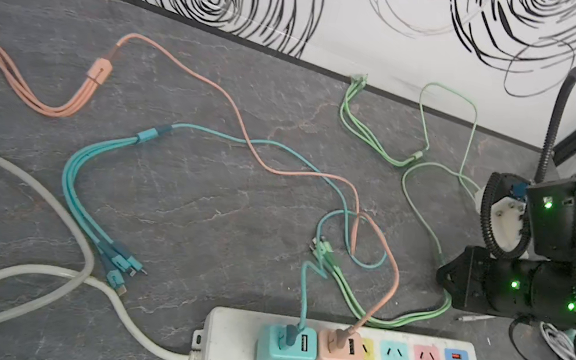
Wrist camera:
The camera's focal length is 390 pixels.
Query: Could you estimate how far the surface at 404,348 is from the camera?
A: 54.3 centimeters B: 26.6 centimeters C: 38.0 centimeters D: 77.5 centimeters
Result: C
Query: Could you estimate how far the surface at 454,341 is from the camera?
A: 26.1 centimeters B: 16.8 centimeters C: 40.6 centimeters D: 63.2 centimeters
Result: C
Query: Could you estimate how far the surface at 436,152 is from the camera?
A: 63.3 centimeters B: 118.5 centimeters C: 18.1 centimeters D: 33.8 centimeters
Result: A
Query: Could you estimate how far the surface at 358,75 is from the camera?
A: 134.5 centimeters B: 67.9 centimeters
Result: B
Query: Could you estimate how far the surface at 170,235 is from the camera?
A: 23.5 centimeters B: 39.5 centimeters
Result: B
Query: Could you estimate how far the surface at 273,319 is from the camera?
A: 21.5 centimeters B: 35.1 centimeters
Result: B
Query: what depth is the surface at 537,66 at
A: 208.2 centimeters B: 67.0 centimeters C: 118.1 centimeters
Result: B
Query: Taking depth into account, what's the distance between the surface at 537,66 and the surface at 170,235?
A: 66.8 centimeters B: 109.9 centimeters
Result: A
